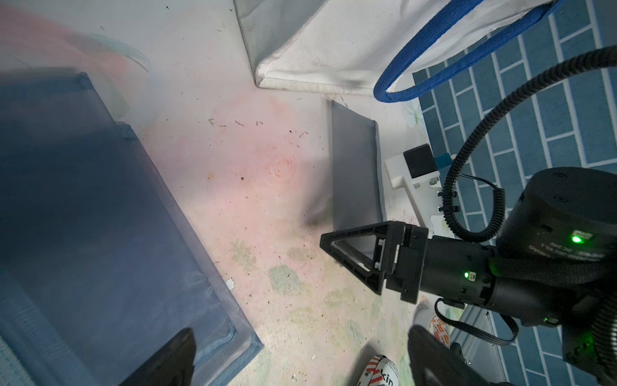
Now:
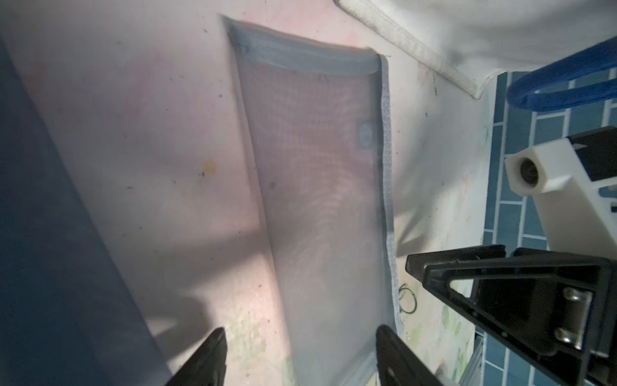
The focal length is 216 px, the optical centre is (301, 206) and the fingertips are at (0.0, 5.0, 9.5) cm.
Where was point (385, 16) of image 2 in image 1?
[290, 81]
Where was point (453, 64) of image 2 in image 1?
[355, 85]
